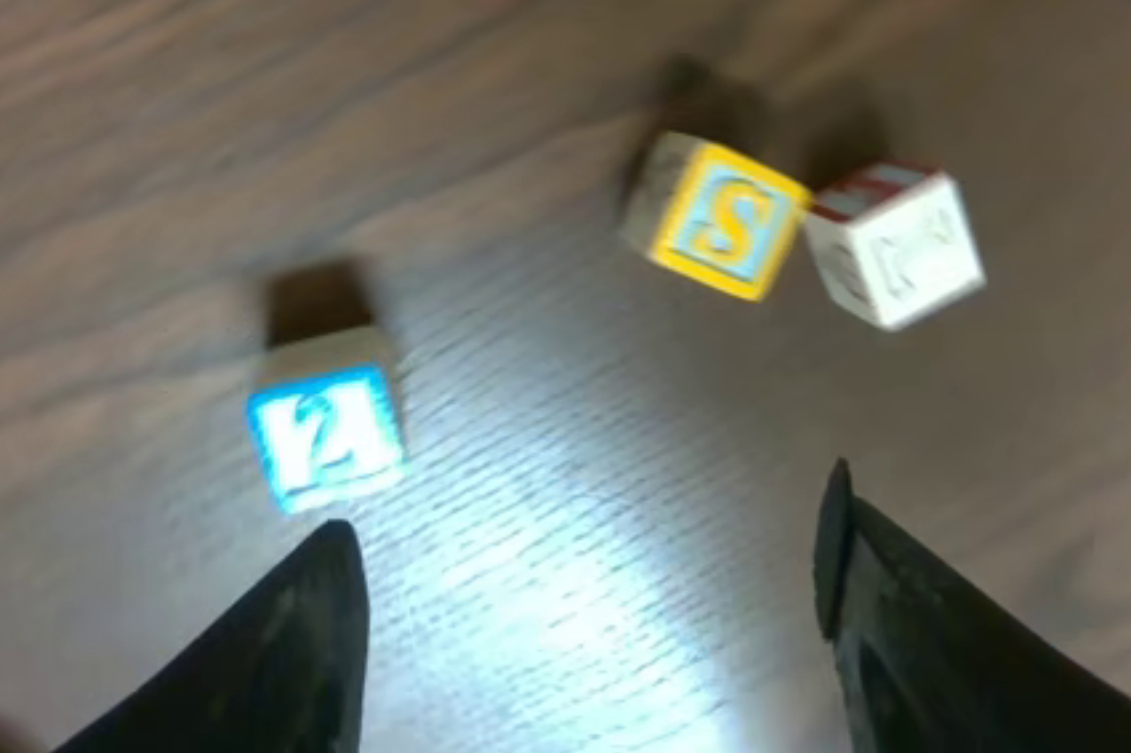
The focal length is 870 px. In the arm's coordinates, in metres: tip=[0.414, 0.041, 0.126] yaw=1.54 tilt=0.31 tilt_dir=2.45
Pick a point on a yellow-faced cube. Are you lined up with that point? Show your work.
Yellow-faced cube: at (717, 211)
Where the gripper would land: (477, 314)
Gap right in the image ≈ 0.052 m
Gap up in the image ≈ 0.030 m
Image right, in the arm's axes = (cos(yaw), sin(yaw)) = (cos(1.54), sin(1.54)) = (0.031, 1.000)
Image up, in the arm's axes = (-sin(yaw), cos(yaw)) = (-1.000, 0.031)
Move = gap right × image right + gap up × image up = 0.052 × (0.031, 1.000) + 0.030 × (-1.000, 0.031) = (-0.028, 0.053) m
Target = tip + move = (0.414, 0.041) + (-0.028, 0.053) = (0.386, 0.094) m
Length of the move = √((-0.028)² + 0.053²) = 0.060 m
Lined up (within 0.02 m)? 0.060 ≥ 0.02, so no
